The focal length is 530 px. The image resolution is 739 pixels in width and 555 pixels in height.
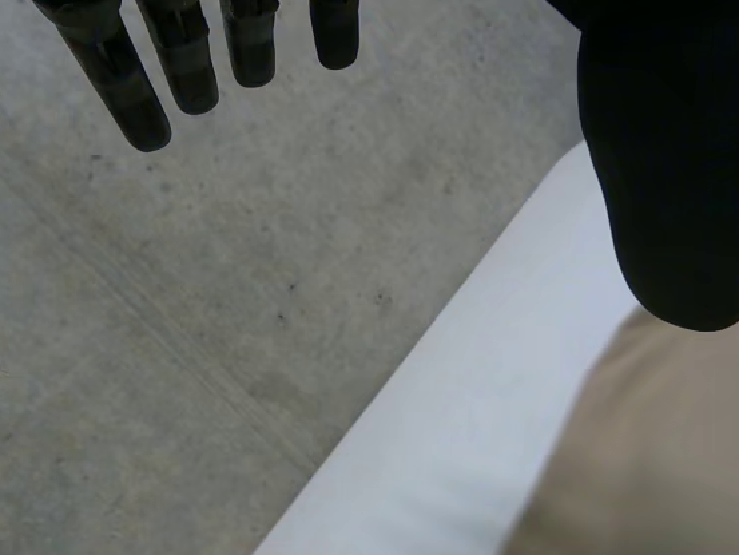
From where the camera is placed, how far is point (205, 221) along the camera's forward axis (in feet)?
1.989

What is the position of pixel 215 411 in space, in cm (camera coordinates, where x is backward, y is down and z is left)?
(-57.0, 14.6, 16.8)

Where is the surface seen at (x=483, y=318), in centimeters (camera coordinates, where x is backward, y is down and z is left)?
(-58.5, 4.6, -12.5)

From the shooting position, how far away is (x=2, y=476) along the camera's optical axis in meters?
0.476

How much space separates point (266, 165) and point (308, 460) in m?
0.360

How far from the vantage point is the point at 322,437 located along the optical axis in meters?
0.614

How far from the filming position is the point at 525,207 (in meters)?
0.799

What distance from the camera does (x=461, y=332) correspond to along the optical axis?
1.975ft

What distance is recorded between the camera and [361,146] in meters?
0.719

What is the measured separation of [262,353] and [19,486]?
0.262 meters

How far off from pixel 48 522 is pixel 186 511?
0.125 m

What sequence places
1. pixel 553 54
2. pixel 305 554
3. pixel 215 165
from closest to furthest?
pixel 305 554 → pixel 215 165 → pixel 553 54

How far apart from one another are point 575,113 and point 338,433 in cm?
68.8

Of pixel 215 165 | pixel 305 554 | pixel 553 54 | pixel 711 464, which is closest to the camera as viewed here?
pixel 711 464

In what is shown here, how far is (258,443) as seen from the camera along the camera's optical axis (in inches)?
22.90

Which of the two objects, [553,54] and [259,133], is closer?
[259,133]

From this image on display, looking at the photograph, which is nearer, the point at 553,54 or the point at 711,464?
the point at 711,464

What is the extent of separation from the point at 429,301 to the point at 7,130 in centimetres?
53.2

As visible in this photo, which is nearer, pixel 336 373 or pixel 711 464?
pixel 711 464

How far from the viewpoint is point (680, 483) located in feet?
0.826

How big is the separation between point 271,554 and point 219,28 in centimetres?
62.0

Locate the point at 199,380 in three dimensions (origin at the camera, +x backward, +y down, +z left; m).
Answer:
(-0.568, 0.112, 0.186)

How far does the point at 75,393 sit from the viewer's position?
1.690ft
